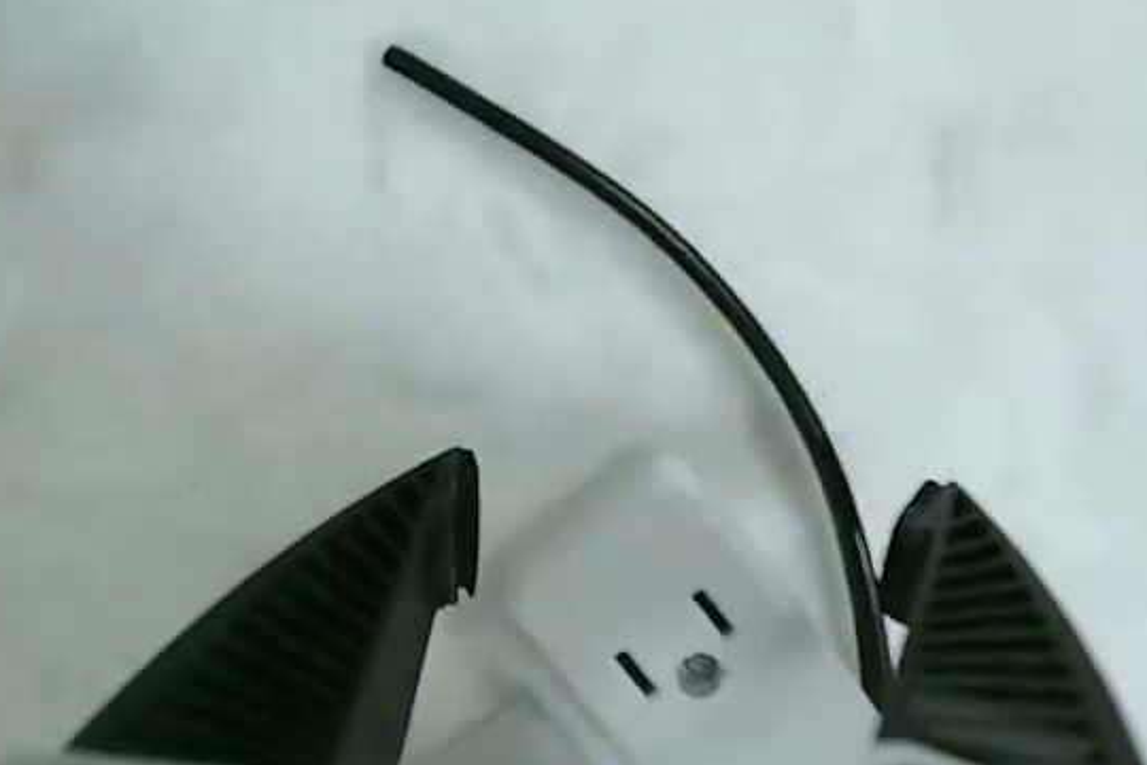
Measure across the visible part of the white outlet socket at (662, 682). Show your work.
True span ~ 3.2 cm
Edge pixels: (598, 737), (780, 584)
Span in the image = sqrt((780 - 598)**2 + (737 - 584)**2) = 238 px
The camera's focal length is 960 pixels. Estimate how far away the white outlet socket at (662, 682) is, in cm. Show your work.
Distance = focal length * true span / span in the image = 960 * 3.2 / 238 = 12.9 cm
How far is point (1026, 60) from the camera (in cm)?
13.4
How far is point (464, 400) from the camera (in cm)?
14.0
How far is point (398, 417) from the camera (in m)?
0.141
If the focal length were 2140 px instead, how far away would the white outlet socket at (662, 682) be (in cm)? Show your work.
Distance = focal length * true span / span in the image = 2140 * 3.2 / 238 = 28.8 cm
